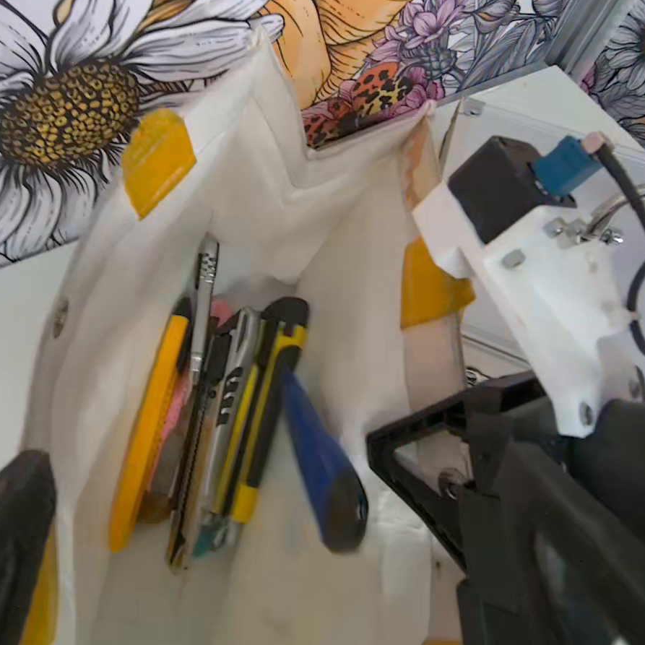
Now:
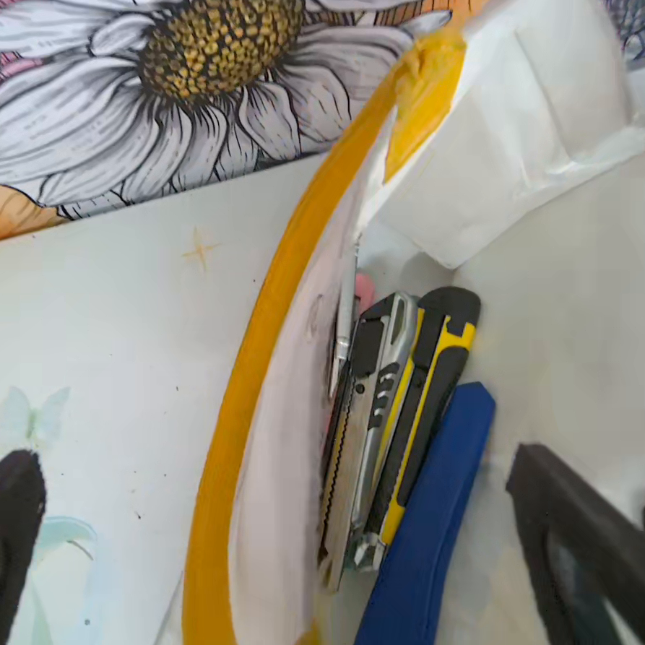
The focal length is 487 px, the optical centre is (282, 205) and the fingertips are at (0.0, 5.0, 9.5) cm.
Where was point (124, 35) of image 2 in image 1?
out of view
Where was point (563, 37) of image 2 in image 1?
[274, 101]
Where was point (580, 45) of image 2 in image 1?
[282, 105]
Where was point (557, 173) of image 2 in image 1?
[293, 199]
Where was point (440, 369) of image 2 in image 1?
[279, 366]
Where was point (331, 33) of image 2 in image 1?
[168, 99]
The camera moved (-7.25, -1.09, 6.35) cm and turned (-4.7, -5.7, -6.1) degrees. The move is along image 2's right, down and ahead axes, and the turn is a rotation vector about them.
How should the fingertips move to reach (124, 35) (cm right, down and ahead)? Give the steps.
Same point in image 1: out of view, so can't triangulate
Estimated depth: about 26.3 cm
Right of the camera: about -8.5 cm
Down from the camera: about -8.6 cm
From the fingertips = (right, down, depth) - fingertips = (-8.5, -8.6, 26.3) - (0.0, 5.0, 9.5) = (-8.5, -13.6, 16.8) cm
Between the fingers? no
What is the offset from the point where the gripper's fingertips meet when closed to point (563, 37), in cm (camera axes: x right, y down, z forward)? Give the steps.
Same point in image 1: (274, 101)
Lens distortion: small
With the camera's turn undone = (274, 101) rotated by (4.7, 5.7, 6.1) degrees = (336, 60)
Disparity in x = 336 - 563 = -227 px
Pixels from centre = 336 - 282 = 54 px
Depth = (focal length * move right - pixels from centre * move ahead) / disparity = (487 * (-7.25) - 54 * 6.35) / (-227) = (-3530.75 - 342.9) / (-227) = -3873.65 / (-227) = 17.1 cm
Right of the camera: about 9.9 cm
Down from the camera: about -5.5 cm
From the fingertips = (right, down, depth) - fingertips = (9.9, -5.5, 17.1) - (0.0, 5.0, 9.5) = (9.9, -10.5, 7.6) cm
Between the fingers? no
